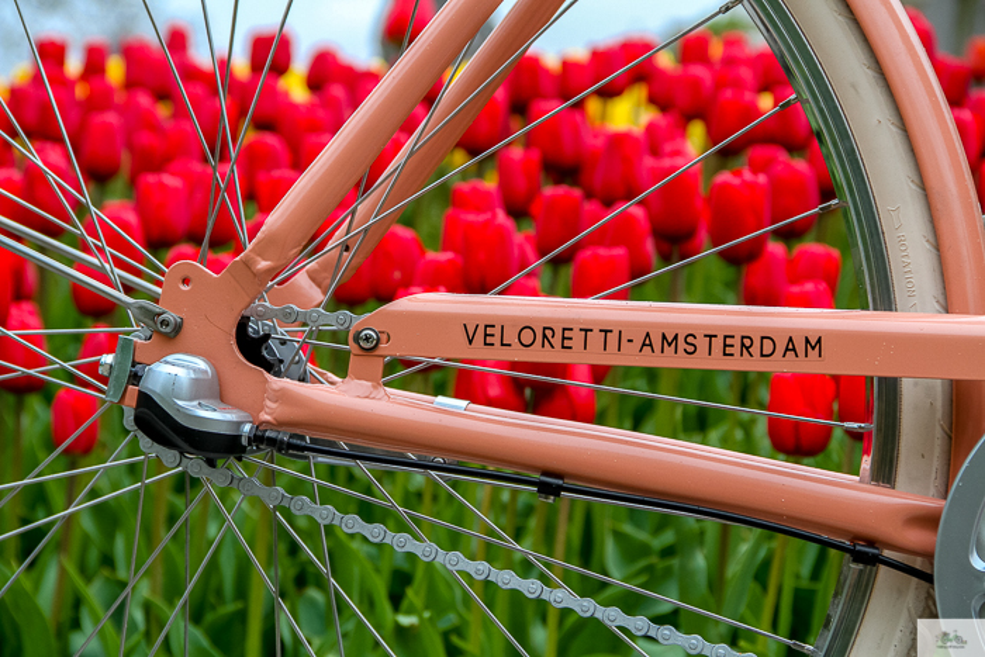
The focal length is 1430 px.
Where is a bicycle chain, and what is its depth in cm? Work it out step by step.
Position in the image: (303, 315)
Edge pixels: (246, 310), (365, 315)
Span in pixels = sqrt((365 - 246)^2 + (315 - 310)^2) = 119 px
Real span ≈ 5.6 cm
Distance = focal length * real span / span in pixels = 1430 * 5.6 / 119 = 67.3 cm
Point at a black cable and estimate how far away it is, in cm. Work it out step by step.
Position in the image: (586, 491)
Edge pixels: (253, 435), (929, 576)
Span in pixels = sqrt((929 - 253)^2 + (576 - 435)^2) = 691 px
Real span ≈ 31.8 cm
Distance = focal length * real span / span in pixels = 1430 * 31.8 / 691 = 65.8 cm
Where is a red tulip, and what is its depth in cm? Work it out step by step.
Position in the image: (739, 213)
Edge pixels: (739, 169), (739, 263)
Span in pixels = 263 - 169 = 94 px
Real span ≈ 6.8 cm
Distance = focal length * real span / span in pixels = 1430 * 6.8 / 94 = 103.4 cm
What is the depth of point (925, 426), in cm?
66.7
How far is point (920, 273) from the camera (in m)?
0.672
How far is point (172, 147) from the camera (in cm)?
126.2
